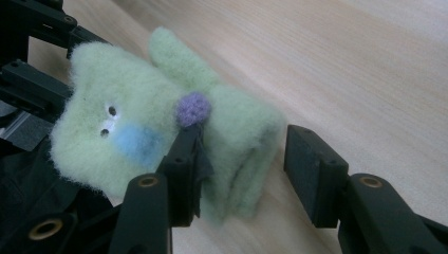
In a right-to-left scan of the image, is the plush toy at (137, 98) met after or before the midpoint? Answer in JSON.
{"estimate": "after"}

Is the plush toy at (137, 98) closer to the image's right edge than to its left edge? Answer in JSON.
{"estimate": "no"}

